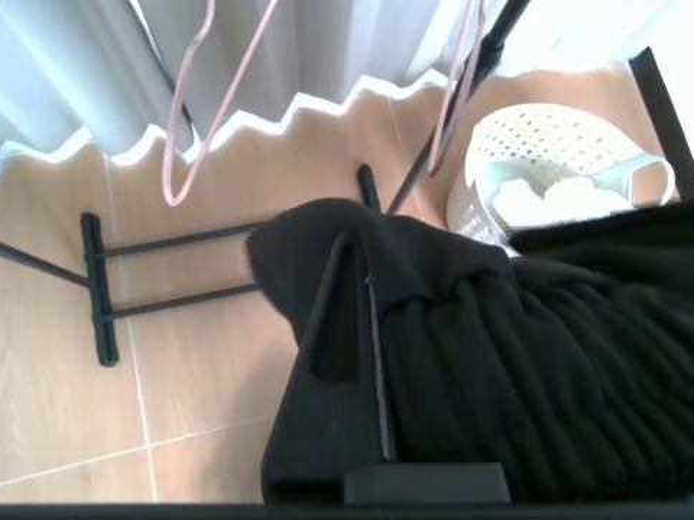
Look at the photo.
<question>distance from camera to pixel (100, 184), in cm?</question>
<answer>I'd estimate 127.5 centimeters.</answer>
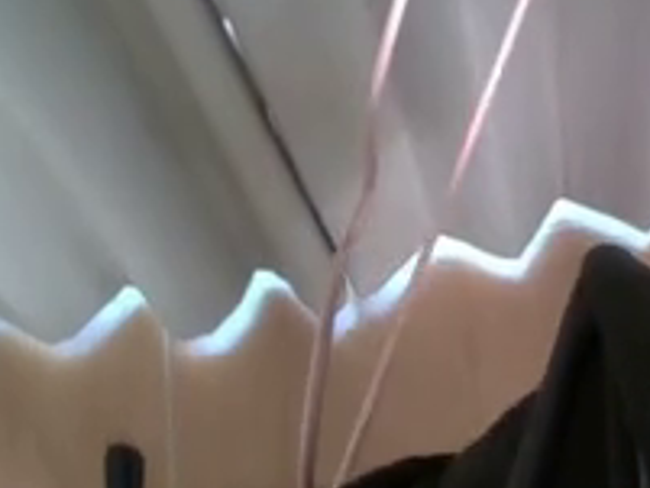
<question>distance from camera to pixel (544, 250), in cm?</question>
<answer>I'd estimate 145.3 centimeters.</answer>
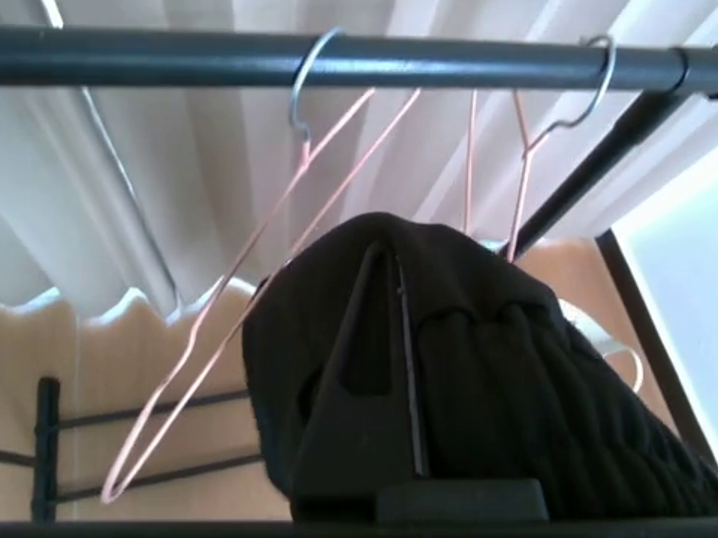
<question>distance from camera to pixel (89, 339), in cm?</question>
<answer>I'd estimate 128.5 centimeters.</answer>
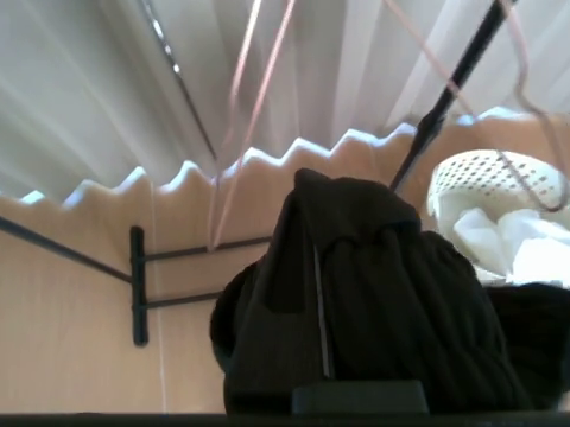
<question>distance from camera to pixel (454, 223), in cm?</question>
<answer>I'd estimate 130.9 centimeters.</answer>
